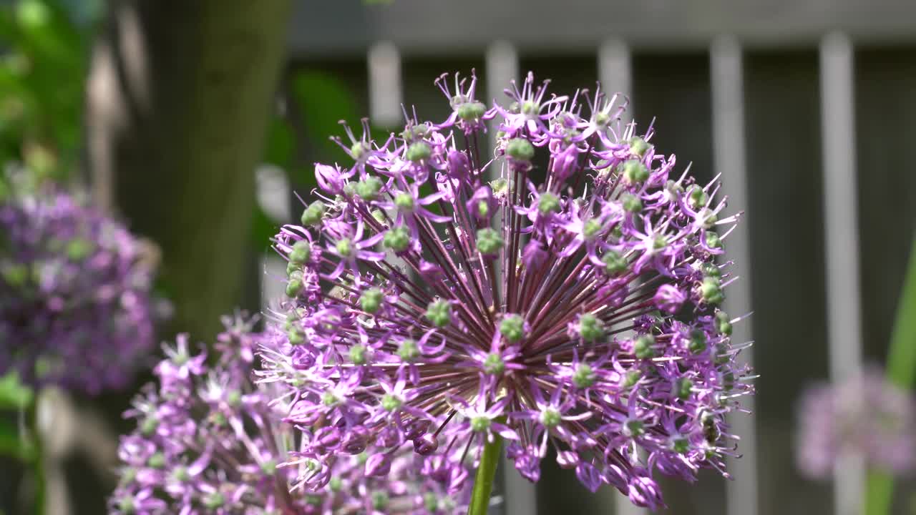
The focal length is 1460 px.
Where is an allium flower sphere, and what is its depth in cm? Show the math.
Location: (514, 298)
Edges: (275, 247), (741, 345)
Size in pixels = sqrt((741 - 275)^2 + (345 - 247)^2) = 476 px
True size ≈ 9.8 cm
Distance from the camera = focal length * true size / size in pixels = 1460 * 9.8 / 476 = 30.1 cm
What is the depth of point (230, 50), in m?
0.447
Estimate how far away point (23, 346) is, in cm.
41.9
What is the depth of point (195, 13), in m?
0.447
